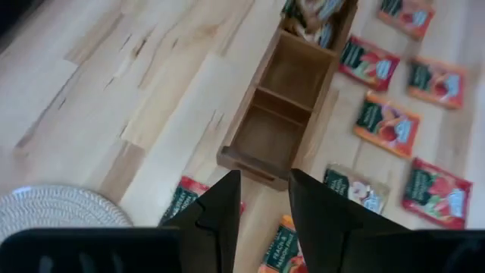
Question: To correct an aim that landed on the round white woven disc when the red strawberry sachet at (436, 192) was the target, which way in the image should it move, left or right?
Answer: right

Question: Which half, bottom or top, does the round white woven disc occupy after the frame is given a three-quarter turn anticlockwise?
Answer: top

